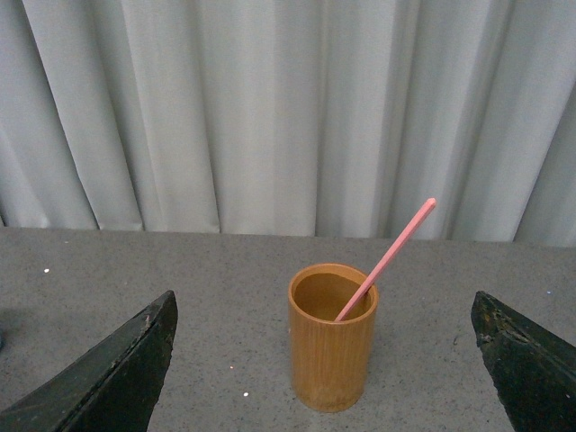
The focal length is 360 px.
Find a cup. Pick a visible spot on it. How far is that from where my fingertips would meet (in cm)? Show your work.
Where the fingertips would meet: pixel (316, 300), depth ≈ 10.0 cm
Cup: pixel (330, 351), depth ≈ 31.1 cm
Forward = object depth − fingertip depth = 31.1 − 10.0 = 21.1 cm
Right of the fingertips ≈ 2.9 cm
Down from the fingertips ≈ 9.2 cm
Total distance = √(forward² + right² + down²) = √(21.1² + 2.9² + 9.2²) = 23.2 cm
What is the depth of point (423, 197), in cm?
62.5
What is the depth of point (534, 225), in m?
0.651
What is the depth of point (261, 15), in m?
0.469
